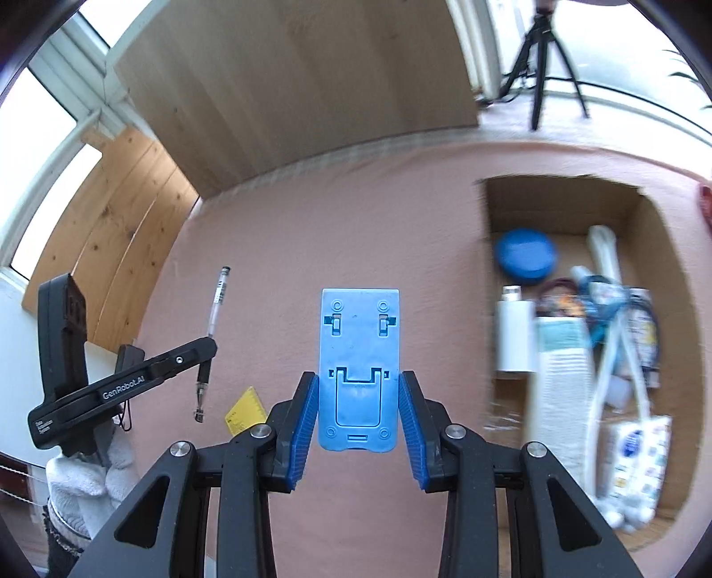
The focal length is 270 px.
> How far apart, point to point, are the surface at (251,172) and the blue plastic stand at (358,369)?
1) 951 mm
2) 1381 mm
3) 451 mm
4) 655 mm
3
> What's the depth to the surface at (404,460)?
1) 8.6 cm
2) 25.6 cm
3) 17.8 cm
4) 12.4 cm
3
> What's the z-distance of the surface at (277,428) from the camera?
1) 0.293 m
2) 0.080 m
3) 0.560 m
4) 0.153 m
2
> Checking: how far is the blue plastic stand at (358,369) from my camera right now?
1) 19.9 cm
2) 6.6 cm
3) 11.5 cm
3
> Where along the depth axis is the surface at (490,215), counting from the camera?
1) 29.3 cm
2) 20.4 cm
2
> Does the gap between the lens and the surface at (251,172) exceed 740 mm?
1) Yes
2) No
2
